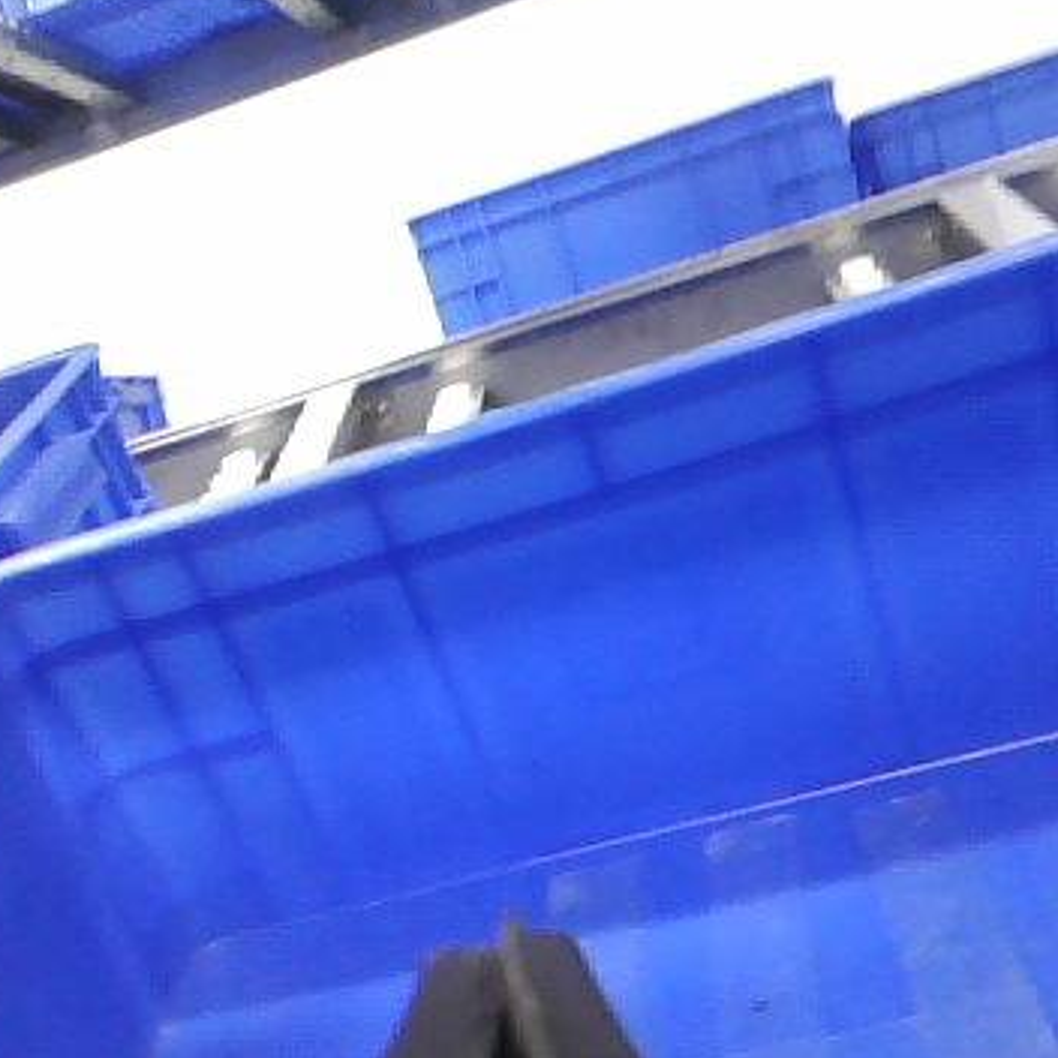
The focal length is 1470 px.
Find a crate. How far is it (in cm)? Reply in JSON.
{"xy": [581, 229], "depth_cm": 128.6}
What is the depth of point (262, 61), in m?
1.71
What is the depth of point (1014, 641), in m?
0.45
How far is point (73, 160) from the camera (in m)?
1.78
